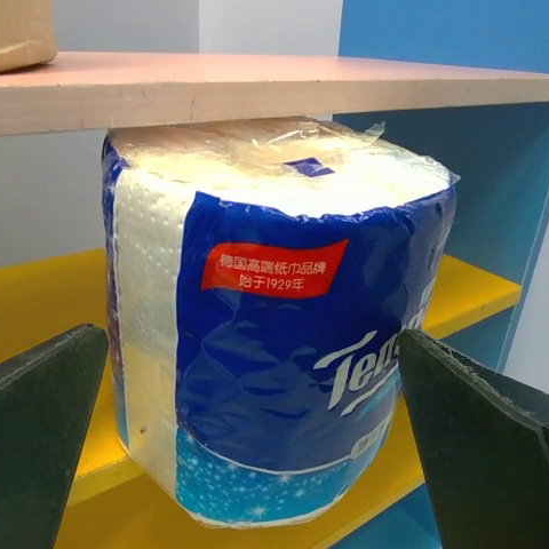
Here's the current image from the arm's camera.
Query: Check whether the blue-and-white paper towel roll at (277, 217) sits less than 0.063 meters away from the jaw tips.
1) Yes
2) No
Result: 1
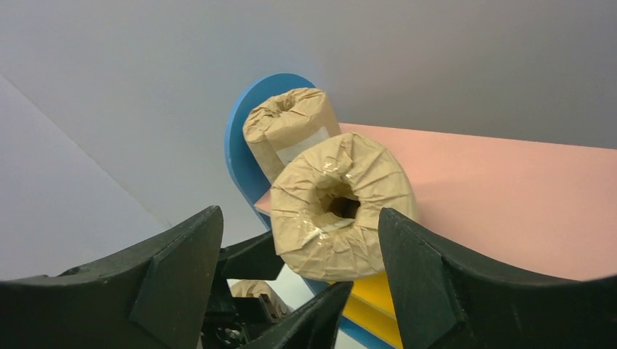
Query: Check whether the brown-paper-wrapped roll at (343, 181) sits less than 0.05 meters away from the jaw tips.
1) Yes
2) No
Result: 2
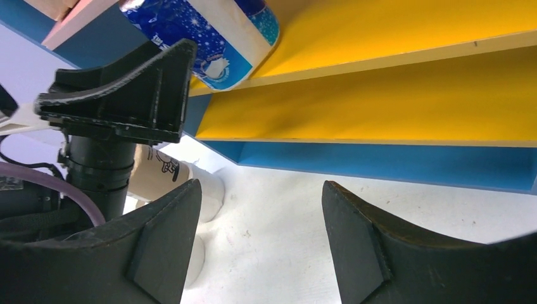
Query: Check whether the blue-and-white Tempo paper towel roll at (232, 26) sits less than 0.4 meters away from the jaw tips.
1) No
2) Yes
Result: 2
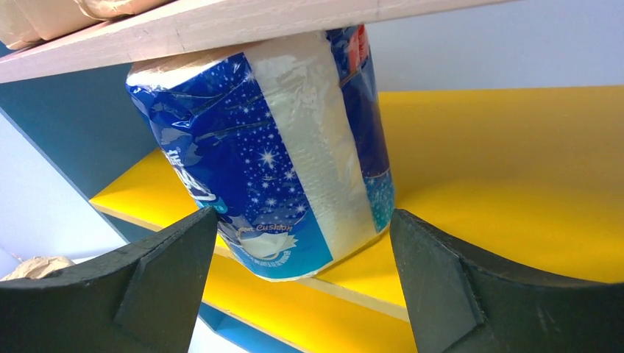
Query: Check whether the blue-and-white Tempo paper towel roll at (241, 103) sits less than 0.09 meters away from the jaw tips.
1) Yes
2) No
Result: 1
